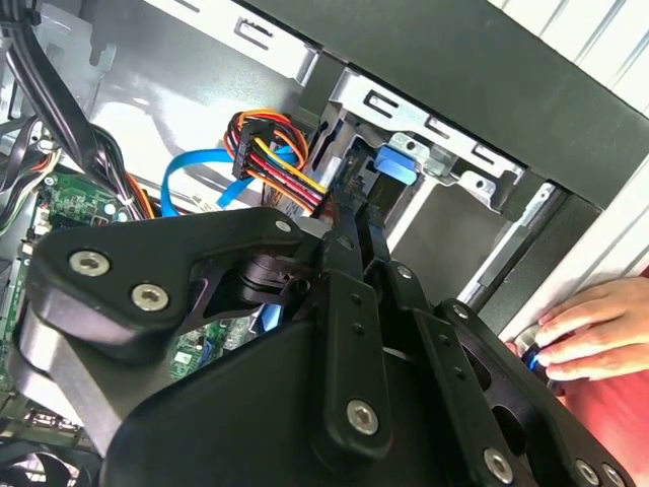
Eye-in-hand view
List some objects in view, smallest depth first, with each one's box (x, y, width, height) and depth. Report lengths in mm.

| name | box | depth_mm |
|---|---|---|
| blue plastic latch | [374, 146, 43, 40] | 155 |
| colored power cable bundle | [224, 110, 103, 103] | 162 |
| black cable bundle | [0, 0, 149, 219] | 188 |
| green circuit board | [0, 171, 251, 221] | 292 |

